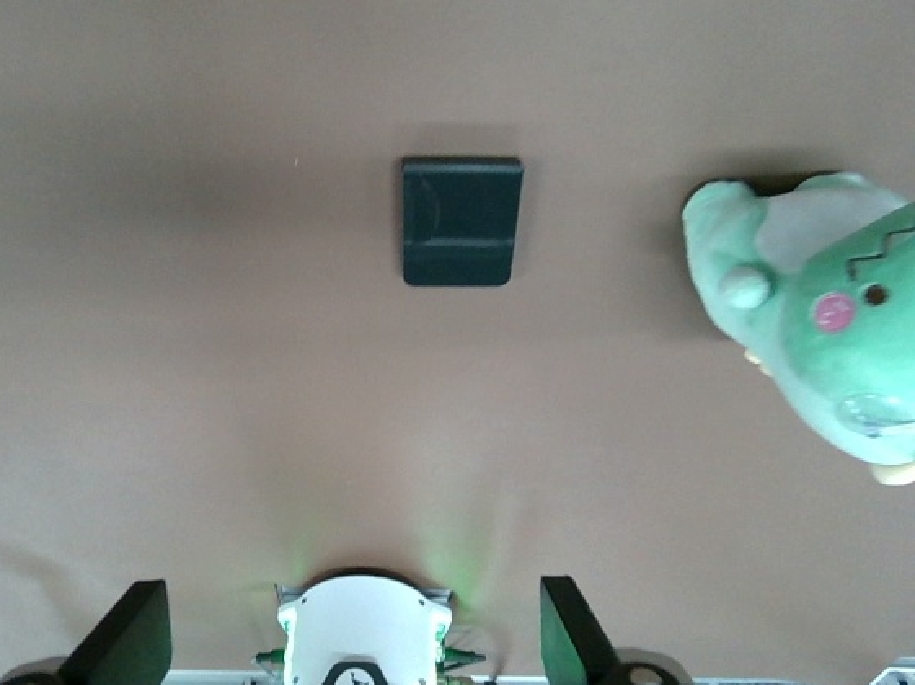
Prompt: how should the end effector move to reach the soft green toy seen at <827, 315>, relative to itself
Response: 20.2 centimeters to the right / 6.6 centimeters up / 11.8 centimeters forward

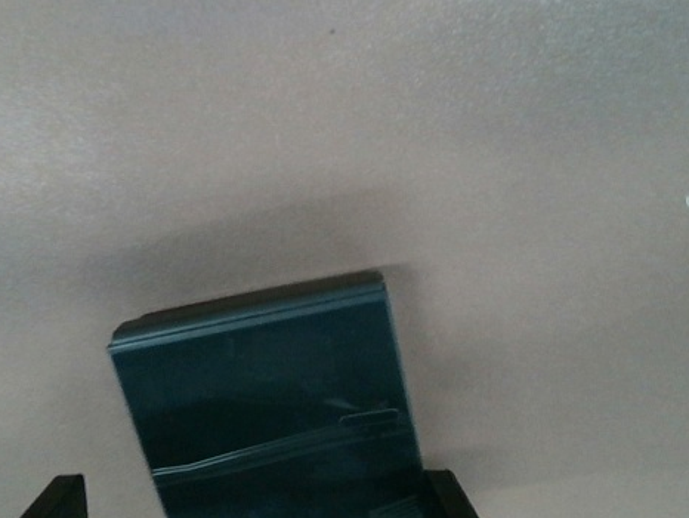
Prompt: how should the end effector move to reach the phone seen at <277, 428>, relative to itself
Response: 0.7 centimeters to the right / 2.2 centimeters up / 1.5 centimeters back

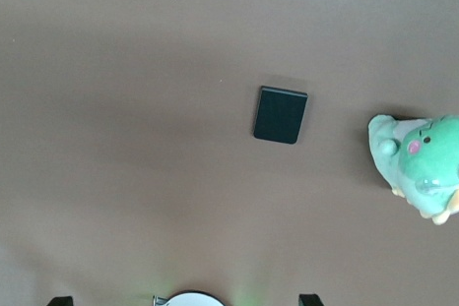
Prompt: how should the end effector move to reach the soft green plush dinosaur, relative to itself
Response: 27.4 centimeters to the right / 2.7 centimeters up / 28.2 centimeters forward

